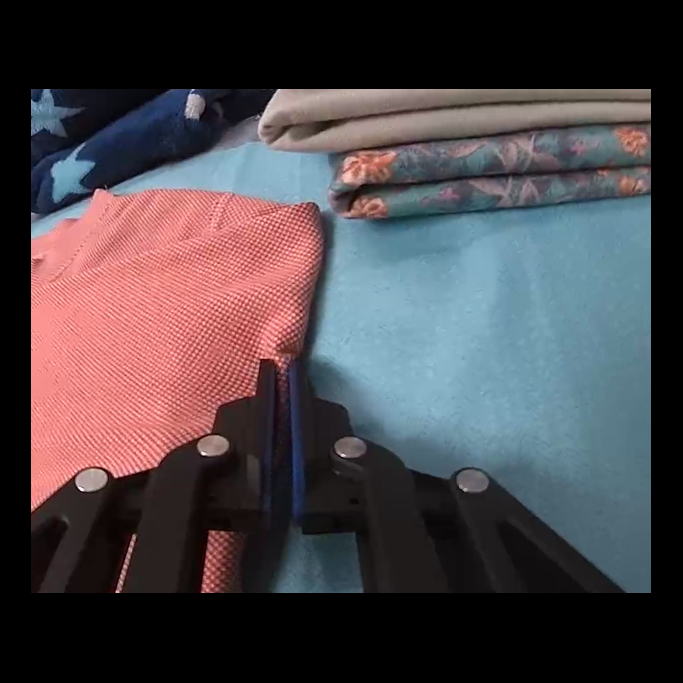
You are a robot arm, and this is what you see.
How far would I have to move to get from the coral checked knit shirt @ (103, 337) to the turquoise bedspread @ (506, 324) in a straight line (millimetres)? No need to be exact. ~143 millimetres
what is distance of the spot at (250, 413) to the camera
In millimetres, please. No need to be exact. ~91 millimetres
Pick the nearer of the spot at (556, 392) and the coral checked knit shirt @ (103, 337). the spot at (556, 392)
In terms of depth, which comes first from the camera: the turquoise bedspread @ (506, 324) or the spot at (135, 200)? the turquoise bedspread @ (506, 324)
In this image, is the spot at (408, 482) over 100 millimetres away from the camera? no
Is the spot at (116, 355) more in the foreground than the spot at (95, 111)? yes
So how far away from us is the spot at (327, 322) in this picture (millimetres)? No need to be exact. ~125 millimetres
